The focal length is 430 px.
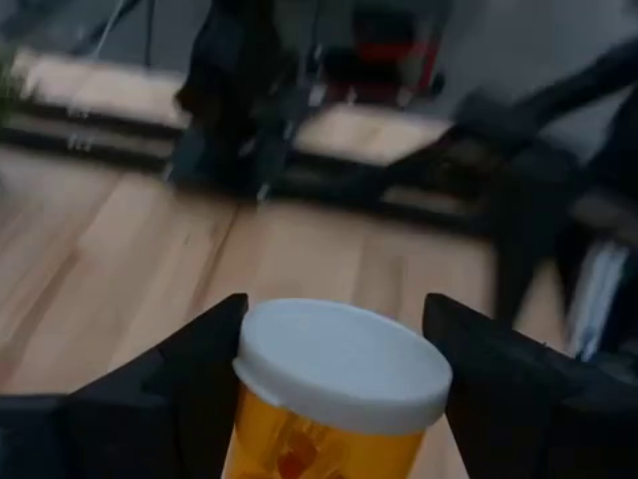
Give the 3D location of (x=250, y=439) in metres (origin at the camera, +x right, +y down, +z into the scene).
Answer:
(-0.013, 0.039, 0.082)

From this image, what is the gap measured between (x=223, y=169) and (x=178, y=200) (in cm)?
5.7

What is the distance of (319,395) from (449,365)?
0.031 metres

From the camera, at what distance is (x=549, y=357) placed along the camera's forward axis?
74 millimetres

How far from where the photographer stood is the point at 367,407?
0.076m

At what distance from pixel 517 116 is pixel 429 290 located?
0.246m

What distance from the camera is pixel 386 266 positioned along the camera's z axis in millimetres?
415

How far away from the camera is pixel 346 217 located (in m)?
0.449

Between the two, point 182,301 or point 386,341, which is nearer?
point 386,341

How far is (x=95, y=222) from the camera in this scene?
0.420m

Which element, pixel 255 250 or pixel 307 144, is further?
pixel 307 144

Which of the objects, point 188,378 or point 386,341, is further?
point 386,341

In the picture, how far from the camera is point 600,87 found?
31.1 cm

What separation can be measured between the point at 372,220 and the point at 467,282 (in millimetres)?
111

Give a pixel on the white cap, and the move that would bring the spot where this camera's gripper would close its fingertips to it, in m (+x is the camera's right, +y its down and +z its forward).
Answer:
(342, 351), offset (-0.001, 0.003, -0.021)

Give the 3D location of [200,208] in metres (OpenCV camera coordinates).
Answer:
(-0.123, -0.032, 0.441)

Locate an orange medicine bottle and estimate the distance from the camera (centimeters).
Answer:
(302, 446), 7.7 centimeters

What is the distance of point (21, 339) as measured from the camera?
1.121 ft

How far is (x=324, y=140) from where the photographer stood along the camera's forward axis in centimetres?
49.6
